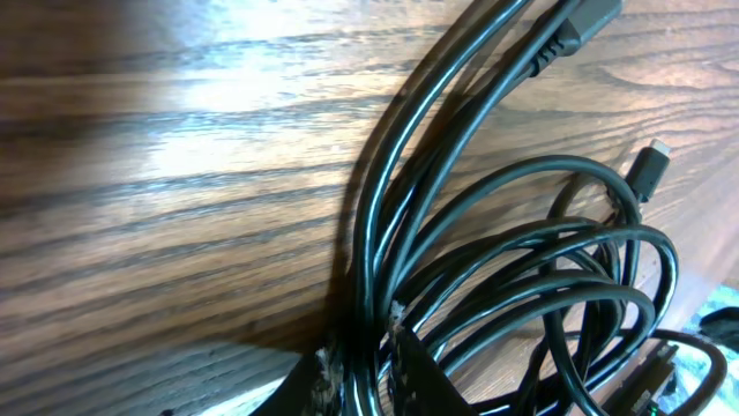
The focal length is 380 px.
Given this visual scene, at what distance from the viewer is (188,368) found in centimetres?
7.4

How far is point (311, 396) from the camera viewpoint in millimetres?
60

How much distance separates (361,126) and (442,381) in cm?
5.0

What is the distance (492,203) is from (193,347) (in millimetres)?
89

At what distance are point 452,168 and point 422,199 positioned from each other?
10 mm

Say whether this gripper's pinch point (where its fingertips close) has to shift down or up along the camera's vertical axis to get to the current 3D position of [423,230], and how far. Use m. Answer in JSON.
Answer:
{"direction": "up", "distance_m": 0.028}

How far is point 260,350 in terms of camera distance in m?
0.08

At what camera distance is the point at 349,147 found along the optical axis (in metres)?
0.08

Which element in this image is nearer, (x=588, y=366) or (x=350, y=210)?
(x=350, y=210)

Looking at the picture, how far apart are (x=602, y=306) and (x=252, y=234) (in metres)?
0.13

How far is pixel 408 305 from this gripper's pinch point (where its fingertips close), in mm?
15

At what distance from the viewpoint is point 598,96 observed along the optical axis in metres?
0.13

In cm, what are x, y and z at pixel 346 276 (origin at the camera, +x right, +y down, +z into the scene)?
(-0.6, 1.6, 9.1)

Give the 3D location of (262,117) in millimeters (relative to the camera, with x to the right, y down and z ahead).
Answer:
(-18, -15, 63)

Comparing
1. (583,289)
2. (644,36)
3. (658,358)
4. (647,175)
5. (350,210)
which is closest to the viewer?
(350,210)

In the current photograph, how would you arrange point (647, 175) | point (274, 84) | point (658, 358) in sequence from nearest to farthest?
point (274, 84), point (647, 175), point (658, 358)

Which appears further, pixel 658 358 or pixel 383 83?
pixel 658 358

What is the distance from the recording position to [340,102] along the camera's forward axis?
7.1cm

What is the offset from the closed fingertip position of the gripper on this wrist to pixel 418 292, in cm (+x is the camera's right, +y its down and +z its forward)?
(1.4, -1.1, 0.5)

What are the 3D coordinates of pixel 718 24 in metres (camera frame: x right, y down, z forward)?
(0.164, -0.087, 0.176)

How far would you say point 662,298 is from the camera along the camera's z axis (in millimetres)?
152

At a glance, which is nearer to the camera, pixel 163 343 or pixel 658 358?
pixel 163 343

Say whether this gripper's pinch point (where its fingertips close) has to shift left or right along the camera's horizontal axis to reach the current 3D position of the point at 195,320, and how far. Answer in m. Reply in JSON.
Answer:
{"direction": "left", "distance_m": 0.032}

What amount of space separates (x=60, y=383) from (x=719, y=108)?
33.4 centimetres

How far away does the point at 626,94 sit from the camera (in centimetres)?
14.5

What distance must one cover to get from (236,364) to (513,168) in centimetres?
8.8

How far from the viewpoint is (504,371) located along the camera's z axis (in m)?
0.18
